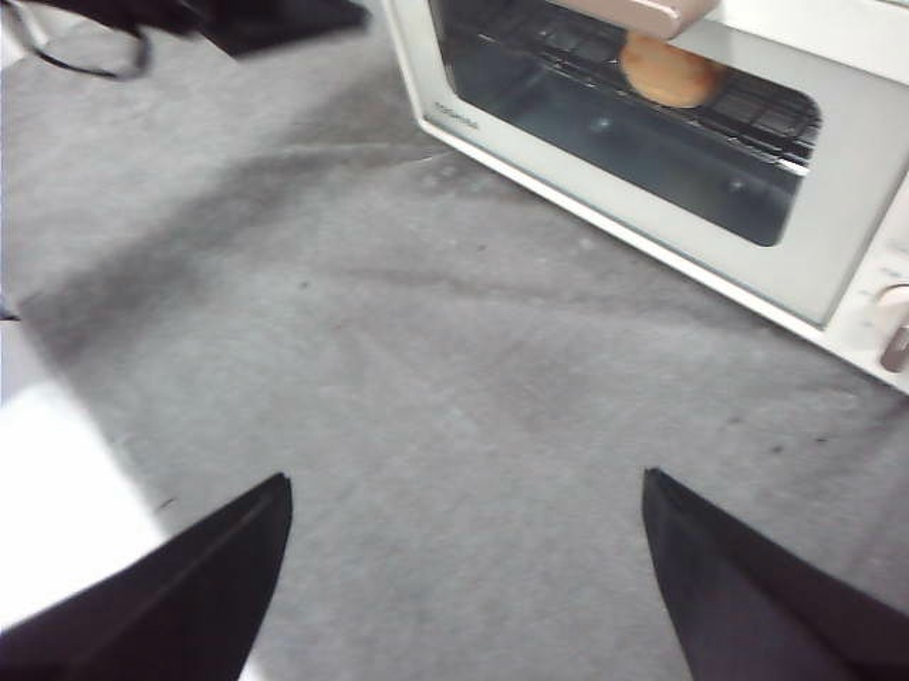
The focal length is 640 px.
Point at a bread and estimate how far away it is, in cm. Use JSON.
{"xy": [668, 74], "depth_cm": 32.9}
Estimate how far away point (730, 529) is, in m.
0.095
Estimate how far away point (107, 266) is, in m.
0.495
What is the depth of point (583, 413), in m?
0.361
